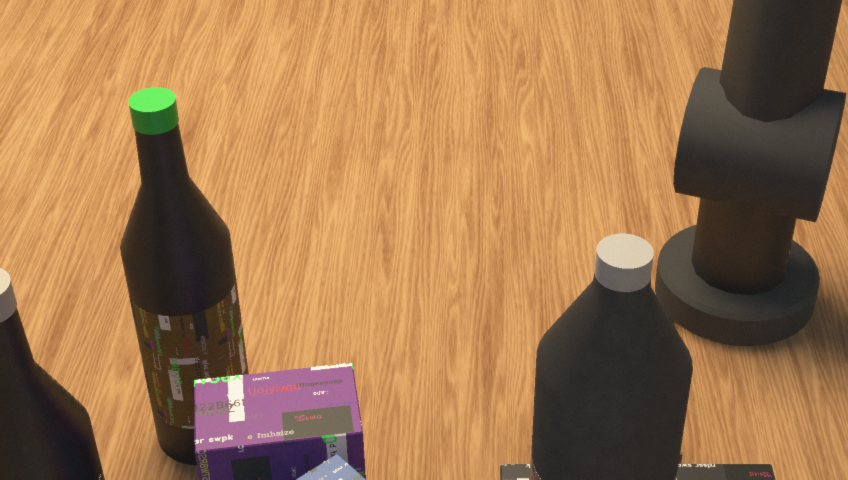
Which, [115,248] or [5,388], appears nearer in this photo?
[5,388]

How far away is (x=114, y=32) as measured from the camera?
153.4cm

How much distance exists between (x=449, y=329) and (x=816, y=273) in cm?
31.5

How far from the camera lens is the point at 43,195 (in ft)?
4.189

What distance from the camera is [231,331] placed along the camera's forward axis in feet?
3.082

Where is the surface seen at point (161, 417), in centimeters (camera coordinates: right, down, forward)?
(-19.5, 13.2, 97.6)

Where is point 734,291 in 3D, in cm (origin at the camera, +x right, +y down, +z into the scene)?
(25.8, 4.3, 109.0)

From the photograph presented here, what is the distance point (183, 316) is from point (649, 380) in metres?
0.349

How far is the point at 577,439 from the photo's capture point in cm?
72.8

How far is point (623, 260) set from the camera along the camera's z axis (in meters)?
0.688

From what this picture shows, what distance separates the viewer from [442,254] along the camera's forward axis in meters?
1.195

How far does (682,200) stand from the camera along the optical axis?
1.255m

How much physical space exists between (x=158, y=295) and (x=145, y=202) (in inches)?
2.60

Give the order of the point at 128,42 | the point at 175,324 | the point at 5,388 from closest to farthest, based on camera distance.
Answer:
the point at 5,388, the point at 175,324, the point at 128,42

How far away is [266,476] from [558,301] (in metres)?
0.410

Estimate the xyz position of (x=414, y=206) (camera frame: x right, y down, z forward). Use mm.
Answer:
(-9, -32, 1254)

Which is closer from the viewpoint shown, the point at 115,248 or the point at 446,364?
the point at 446,364

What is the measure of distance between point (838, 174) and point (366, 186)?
0.462 meters

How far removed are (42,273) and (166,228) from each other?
1.165ft

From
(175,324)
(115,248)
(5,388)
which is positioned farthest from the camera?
(115,248)

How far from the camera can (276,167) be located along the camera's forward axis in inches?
51.53

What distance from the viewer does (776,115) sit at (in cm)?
99.2
